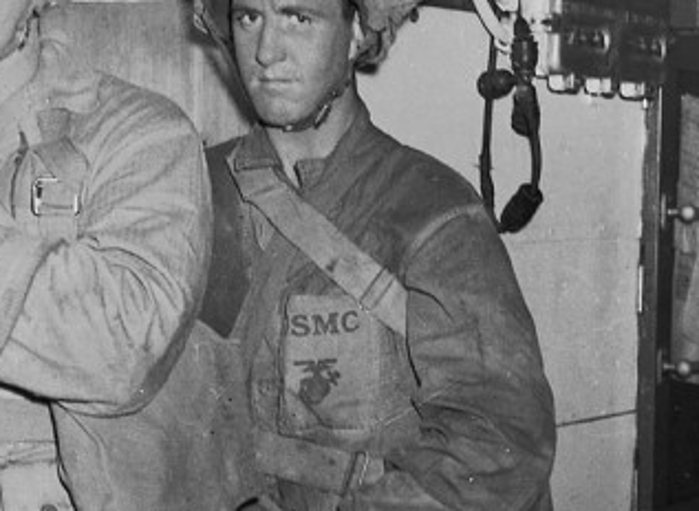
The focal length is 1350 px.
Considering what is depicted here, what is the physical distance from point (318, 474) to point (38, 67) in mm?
968

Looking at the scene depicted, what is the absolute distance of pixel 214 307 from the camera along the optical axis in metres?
2.80

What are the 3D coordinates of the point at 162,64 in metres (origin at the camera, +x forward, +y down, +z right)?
(3.48, -0.49, -0.48)

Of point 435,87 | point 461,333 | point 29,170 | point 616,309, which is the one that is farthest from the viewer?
point 616,309

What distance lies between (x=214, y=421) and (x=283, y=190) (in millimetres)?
539

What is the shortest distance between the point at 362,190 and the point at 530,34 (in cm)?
141

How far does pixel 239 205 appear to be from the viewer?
9.49 ft

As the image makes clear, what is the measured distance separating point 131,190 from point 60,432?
39 centimetres

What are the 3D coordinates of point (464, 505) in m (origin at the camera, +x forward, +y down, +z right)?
(2.56, 0.47, 0.22)

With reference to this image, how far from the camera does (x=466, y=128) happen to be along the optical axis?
396 centimetres

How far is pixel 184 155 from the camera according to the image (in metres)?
2.18

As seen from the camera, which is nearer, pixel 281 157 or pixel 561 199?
pixel 281 157

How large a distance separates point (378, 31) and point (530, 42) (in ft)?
3.71

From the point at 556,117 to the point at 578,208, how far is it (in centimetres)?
31

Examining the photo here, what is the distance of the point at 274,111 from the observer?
9.28 feet

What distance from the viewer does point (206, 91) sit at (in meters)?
3.43

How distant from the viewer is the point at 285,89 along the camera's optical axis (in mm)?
2816

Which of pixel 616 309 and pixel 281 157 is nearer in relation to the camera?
pixel 281 157

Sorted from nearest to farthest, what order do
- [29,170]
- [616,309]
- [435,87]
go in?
[29,170], [435,87], [616,309]

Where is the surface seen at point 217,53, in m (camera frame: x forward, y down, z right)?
(3.43, -0.52, -0.34)

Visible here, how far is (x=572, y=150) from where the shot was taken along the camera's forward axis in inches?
170

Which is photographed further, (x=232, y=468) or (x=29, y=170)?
(x=232, y=468)

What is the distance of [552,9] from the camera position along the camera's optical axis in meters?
4.02
